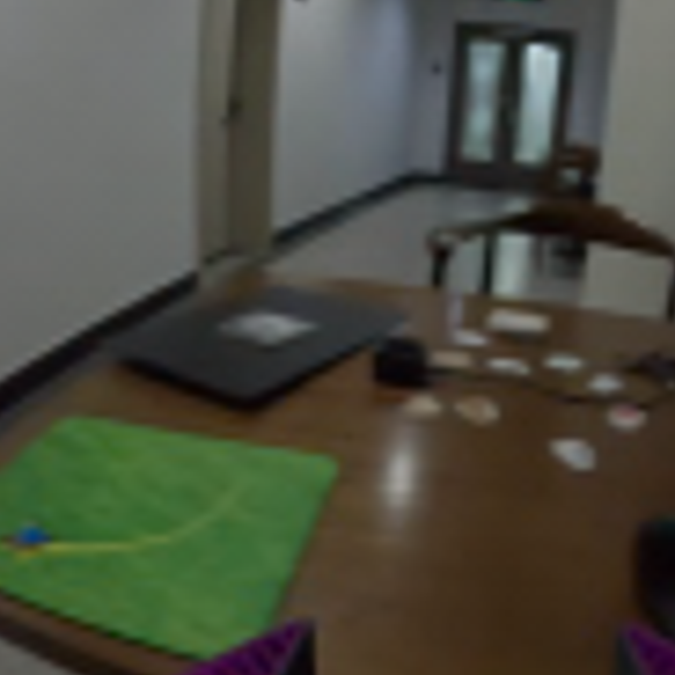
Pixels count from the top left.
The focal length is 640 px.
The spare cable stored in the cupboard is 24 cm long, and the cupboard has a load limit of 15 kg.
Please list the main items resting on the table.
The table holds a green mat, a flat dark object resembling a closed laptop, a small black object with a cable, and several small pale pieces.
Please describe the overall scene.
The photo shows a brown table in an indoor space with white walls, with various items spread across its surface. A wooden chair stands behind the table, and a corridor extends into the background. The picture is somewhat dim and blurry.
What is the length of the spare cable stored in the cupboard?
The spare cable is 24 cm long.
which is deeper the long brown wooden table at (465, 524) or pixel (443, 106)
pixel (443, 106)
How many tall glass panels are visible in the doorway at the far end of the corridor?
There are two tall glass panels.
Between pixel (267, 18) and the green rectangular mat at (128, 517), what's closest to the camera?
the green rectangular mat at (128, 517)
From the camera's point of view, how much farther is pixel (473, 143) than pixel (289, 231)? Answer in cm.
approximately 237.8 centimeters
